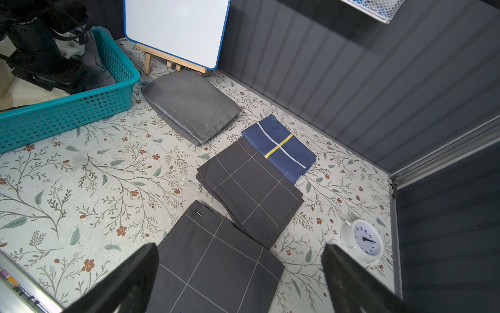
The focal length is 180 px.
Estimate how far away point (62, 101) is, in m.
0.343
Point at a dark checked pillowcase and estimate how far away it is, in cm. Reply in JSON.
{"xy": [219, 274], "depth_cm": 32.8}
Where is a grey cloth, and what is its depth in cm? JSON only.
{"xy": [191, 106], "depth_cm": 51.6}
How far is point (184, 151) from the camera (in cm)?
47.4
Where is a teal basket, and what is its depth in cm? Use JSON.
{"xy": [40, 118], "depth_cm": 35.1}
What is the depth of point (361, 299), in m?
0.067
